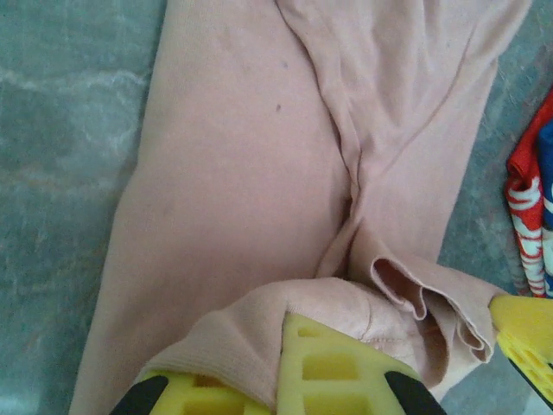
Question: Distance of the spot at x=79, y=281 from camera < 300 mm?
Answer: yep

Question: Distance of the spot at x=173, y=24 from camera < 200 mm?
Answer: yep

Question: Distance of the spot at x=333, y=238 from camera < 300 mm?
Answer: yep

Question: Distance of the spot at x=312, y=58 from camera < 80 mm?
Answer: nope

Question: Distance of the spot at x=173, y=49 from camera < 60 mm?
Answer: nope

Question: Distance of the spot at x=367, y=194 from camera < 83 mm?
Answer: nope

